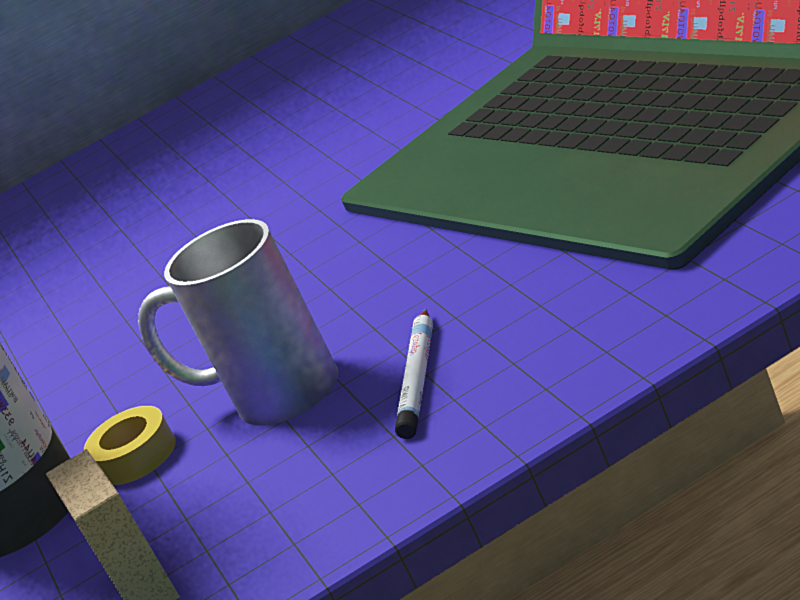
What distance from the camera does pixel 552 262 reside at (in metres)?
1.06

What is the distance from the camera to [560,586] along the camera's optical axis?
6.276ft

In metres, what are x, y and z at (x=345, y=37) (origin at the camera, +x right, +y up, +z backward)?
(-0.049, 0.235, -1.551)

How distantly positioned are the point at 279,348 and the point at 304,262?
198mm

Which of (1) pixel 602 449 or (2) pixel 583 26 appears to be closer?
(1) pixel 602 449

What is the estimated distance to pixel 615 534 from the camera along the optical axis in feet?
6.40

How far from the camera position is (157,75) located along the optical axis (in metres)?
1.58

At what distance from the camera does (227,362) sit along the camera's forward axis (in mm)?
1010

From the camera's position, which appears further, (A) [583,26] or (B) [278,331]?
(A) [583,26]

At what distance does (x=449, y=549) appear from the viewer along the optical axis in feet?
2.92

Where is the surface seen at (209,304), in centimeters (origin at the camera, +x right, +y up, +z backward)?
(-10.9, -0.3, -98.7)

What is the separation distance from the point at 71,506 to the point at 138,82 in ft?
2.49

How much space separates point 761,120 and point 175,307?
0.42 meters

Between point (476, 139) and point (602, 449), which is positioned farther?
point (476, 139)

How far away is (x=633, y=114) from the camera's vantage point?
1.16 m

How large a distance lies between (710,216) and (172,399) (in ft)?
1.17

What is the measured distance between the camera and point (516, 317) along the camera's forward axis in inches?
40.22

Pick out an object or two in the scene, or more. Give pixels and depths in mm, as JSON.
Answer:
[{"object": "laptop", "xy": [612, 132], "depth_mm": 1148}]
